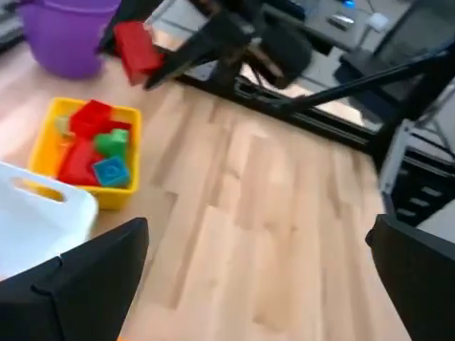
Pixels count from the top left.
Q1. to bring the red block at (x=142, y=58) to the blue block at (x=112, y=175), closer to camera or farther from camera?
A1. farther

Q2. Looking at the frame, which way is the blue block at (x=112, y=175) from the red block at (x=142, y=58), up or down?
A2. down

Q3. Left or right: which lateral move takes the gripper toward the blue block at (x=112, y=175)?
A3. left

